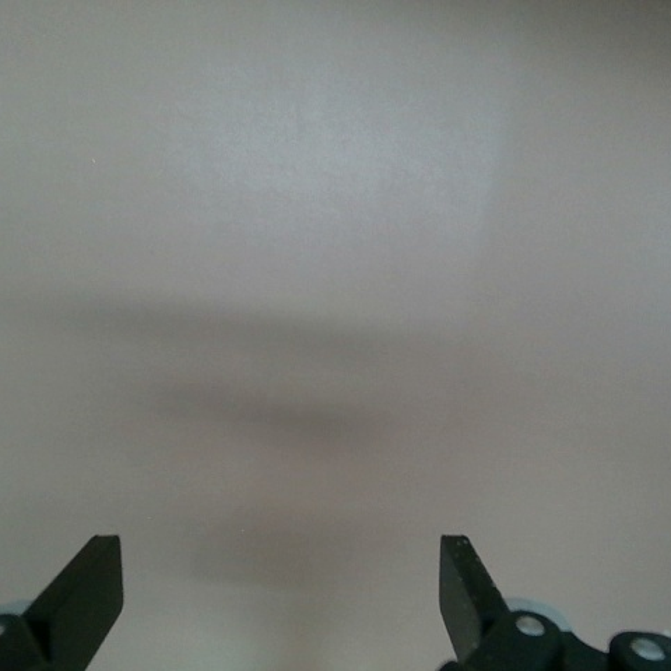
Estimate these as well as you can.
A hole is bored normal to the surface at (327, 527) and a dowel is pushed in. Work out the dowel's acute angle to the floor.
~90 deg.
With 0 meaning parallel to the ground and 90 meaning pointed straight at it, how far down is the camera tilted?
~77 deg.
